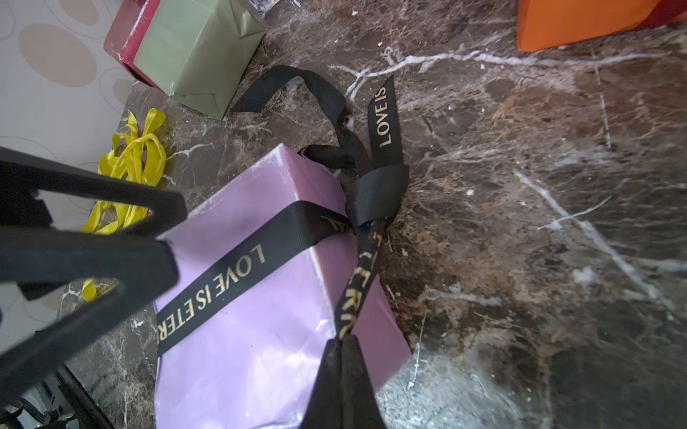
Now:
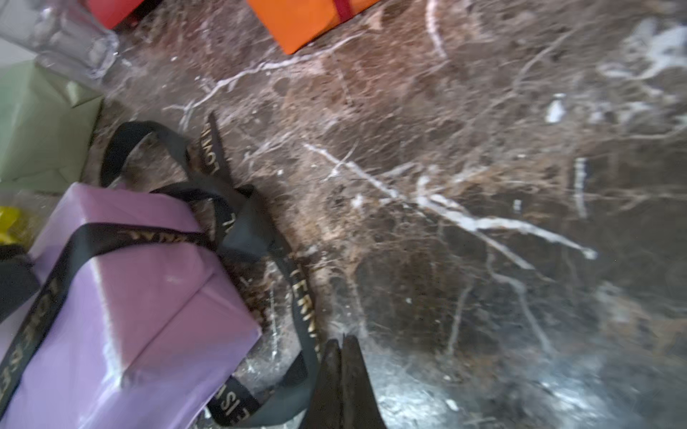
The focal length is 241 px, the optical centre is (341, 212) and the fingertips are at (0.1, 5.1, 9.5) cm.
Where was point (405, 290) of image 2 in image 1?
[634, 421]
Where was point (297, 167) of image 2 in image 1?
[497, 196]
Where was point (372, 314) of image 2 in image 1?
[566, 418]
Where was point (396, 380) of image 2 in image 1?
out of view
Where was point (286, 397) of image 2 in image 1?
out of view
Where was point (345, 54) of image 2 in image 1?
[620, 76]
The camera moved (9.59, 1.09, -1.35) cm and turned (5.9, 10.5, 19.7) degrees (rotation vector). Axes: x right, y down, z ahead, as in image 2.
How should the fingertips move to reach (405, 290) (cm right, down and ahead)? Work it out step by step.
In image 1: (634, 421)
Lens distortion: small
Corrected for the turn = (634, 421) rotated by (-5.9, -10.5, -19.7) degrees = (604, 326)
Shift in x = 604 − 405 = 199 px
Pixels from centre = 604 − 341 = 263 px
Depth = (focal length × move right − pixels from centre × move ahead) ÷ shift = (241 × 9.59 − 263 × (-1.35)) ÷ 199 = (2311.19 − (-355.05)) ÷ 199 = 2666.24 ÷ 199 = 13.4 cm
Right of the camera ≈ 3.6 cm
Down from the camera ≈ 4.1 cm
From the fingertips = (right, down, depth) − fingertips = (3.6, 4.1, 13.4) − (0.1, 5.1, 9.5) = (3.5, -1.0, 3.9) cm
Is that point where the fingertips would close? no
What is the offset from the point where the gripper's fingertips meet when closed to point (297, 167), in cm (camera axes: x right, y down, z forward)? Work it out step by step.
In image 1: (497, 196)
Lens distortion: small
Corrected for the turn = (497, 196) rotated by (-5.9, -10.5, -19.7) degrees = (431, 181)
Shift in x = 431 − 297 = 134 px
Pixels from centre = 431 − 341 = 90 px
Depth = (focal length × move right − pixels from centre × move ahead) ÷ shift = (241 × 9.59 − 90 × (-1.35)) ÷ 134 = (2311.19 − (-121.5)) ÷ 134 = 2432.69 ÷ 134 = 18.2 cm
Right of the camera ≈ -3.3 cm
Down from the camera ≈ -3.2 cm
From the fingertips = (right, down, depth) − fingertips = (-3.3, -3.2, 18.2) − (0.1, 5.1, 9.5) = (-3.4, -8.3, 8.7) cm
Is that point where the fingertips would close? no
